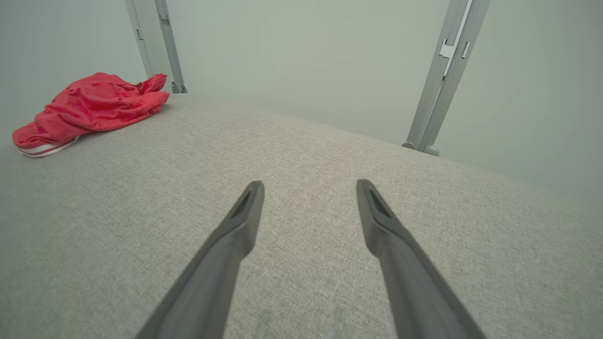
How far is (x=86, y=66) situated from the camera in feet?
2.249

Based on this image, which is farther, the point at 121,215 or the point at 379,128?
the point at 379,128

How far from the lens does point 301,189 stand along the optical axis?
0.827 ft

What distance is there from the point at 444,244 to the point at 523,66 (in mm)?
480

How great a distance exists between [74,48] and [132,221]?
790 millimetres

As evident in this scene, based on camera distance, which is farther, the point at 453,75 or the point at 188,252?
the point at 453,75

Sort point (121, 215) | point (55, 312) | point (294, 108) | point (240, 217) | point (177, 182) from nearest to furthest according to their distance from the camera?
point (240, 217) → point (55, 312) → point (121, 215) → point (177, 182) → point (294, 108)

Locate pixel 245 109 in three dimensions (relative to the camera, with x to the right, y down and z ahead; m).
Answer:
(-0.105, -0.112, 0.443)

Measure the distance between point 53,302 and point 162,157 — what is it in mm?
179

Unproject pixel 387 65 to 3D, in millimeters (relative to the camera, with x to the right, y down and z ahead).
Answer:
(211, -251, 561)

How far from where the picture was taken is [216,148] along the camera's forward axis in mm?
317

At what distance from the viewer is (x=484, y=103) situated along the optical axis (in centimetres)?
49.8

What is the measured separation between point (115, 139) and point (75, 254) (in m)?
0.205

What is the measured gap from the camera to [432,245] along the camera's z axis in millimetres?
199

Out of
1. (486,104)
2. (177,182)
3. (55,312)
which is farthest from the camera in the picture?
(486,104)

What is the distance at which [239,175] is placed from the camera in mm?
268

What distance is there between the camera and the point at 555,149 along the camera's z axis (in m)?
0.463

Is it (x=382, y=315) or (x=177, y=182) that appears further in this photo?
(x=177, y=182)

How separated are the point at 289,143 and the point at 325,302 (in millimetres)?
221

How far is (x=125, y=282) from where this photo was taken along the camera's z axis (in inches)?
6.67

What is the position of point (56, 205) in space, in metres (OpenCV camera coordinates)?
(-0.253, 0.038, 0.230)

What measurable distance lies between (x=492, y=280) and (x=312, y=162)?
0.204 metres

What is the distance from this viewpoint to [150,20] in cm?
81.6
